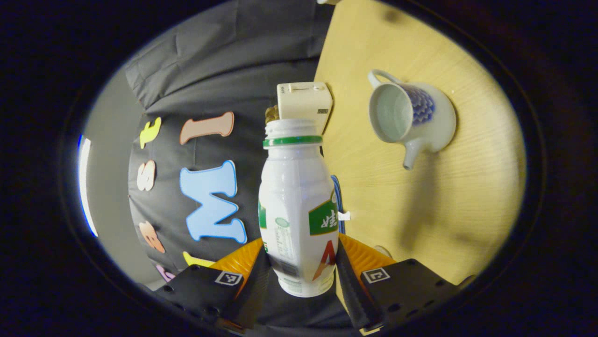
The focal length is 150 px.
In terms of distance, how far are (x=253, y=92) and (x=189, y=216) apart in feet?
2.255

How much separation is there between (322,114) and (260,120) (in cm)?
25.3

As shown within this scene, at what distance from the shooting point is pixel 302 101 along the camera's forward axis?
0.390 meters

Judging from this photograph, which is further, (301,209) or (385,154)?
(385,154)

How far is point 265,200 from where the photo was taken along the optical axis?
0.303ft

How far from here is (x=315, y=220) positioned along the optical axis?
0.086 m

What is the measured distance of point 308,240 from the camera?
0.284 ft

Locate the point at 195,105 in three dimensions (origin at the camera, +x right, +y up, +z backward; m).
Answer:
(-0.540, 0.389, -0.560)

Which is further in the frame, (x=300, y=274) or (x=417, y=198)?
(x=417, y=198)

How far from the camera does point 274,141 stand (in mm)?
87

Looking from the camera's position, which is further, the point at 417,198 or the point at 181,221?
the point at 181,221

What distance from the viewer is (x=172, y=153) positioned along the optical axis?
1.877ft

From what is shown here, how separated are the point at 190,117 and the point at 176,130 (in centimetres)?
12.8

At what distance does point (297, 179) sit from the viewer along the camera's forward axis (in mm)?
86

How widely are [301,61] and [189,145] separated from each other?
673mm

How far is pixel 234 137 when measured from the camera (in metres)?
0.558

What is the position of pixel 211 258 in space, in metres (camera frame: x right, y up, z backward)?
(-0.418, -0.469, -0.501)
